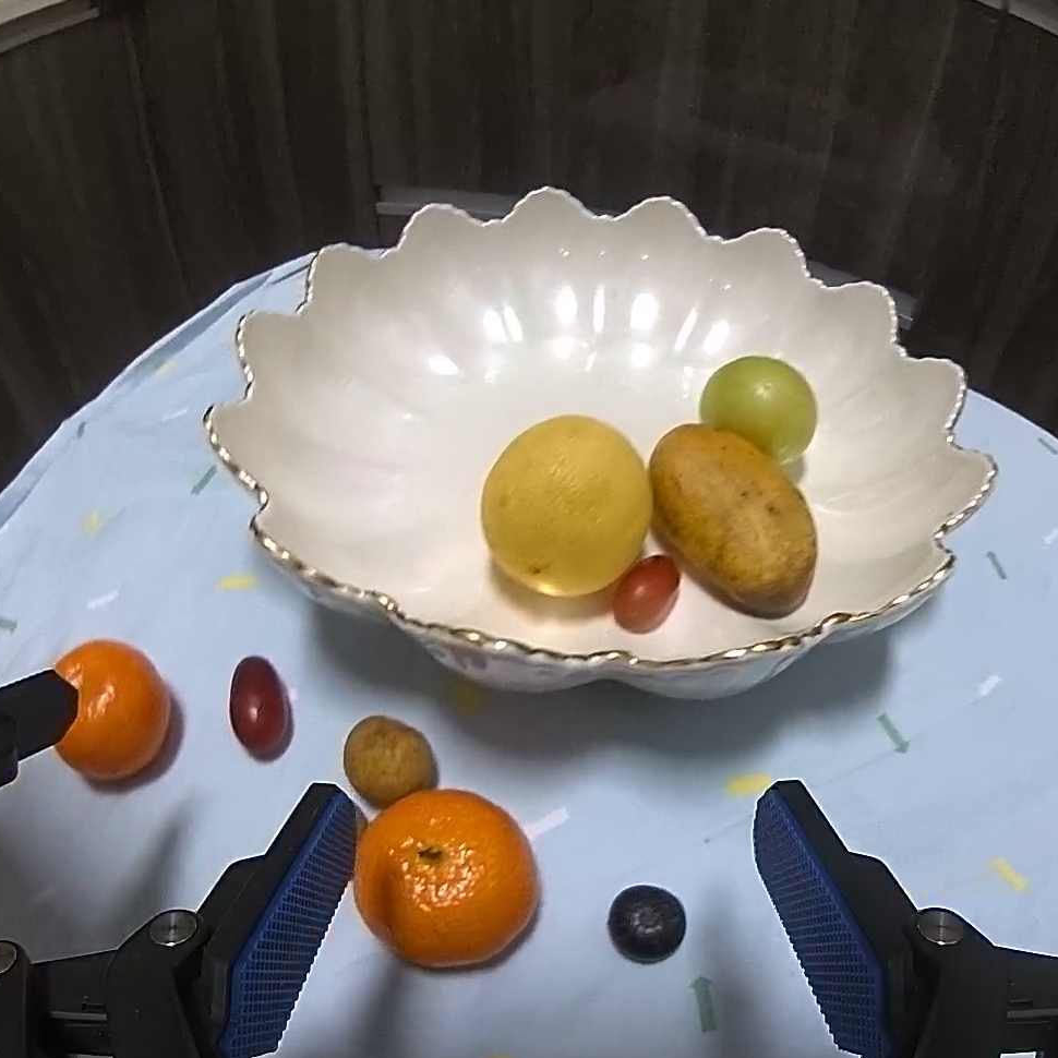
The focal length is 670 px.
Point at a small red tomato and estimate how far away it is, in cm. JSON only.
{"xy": [644, 596], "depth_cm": 21.6}
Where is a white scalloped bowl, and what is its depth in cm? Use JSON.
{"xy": [413, 360], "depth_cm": 29.3}
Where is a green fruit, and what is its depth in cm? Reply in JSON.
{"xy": [759, 399], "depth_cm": 23.7}
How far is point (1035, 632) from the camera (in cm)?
23.0
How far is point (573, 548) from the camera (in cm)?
19.7
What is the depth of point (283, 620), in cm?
22.6
